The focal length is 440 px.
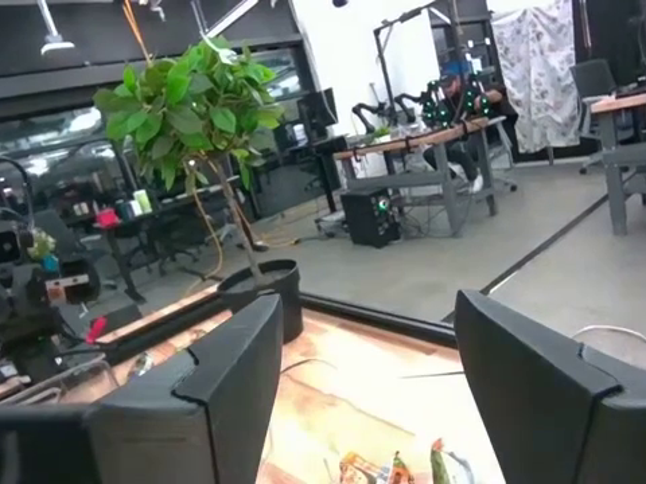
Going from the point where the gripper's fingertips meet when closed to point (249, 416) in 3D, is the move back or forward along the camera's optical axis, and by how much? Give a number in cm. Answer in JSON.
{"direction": "back", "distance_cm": 3.1}

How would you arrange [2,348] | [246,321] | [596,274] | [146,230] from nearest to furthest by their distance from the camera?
[246,321] < [2,348] < [596,274] < [146,230]

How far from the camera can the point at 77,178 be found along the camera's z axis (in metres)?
4.583

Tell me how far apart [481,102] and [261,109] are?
3686 mm

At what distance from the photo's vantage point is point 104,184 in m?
4.711

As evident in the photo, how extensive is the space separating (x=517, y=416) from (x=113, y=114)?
0.537 meters

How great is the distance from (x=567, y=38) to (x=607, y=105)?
250.6 centimetres

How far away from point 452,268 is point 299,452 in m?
2.633

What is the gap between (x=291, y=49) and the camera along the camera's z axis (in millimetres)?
5515

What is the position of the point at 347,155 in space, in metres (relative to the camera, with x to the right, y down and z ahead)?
(0.226, -0.782, 3.943)

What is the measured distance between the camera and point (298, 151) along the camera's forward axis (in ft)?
15.079

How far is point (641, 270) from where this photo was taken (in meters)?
2.167

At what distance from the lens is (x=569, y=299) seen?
211.2 centimetres

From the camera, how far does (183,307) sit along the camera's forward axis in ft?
2.797

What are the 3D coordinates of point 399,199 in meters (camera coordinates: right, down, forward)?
(0.667, -0.373, 3.827)

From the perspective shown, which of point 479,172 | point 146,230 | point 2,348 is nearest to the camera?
point 2,348

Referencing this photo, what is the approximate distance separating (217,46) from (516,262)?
101.00 inches

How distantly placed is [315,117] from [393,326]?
4.094 meters

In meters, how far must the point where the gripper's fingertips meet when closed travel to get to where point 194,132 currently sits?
0.449

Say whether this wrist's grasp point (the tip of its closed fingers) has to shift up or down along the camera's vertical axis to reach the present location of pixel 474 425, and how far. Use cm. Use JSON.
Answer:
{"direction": "down", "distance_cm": 14.3}

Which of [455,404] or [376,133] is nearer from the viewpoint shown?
[455,404]

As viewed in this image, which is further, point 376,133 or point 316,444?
point 376,133

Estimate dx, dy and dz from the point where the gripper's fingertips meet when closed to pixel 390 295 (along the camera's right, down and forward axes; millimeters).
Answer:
(417, 316, 2663)

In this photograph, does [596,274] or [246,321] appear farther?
[596,274]

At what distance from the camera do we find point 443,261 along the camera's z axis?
3.066 meters

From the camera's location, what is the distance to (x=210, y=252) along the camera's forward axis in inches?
206.81

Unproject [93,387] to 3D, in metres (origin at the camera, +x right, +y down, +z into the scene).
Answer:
(-0.341, 0.217, 0.662)
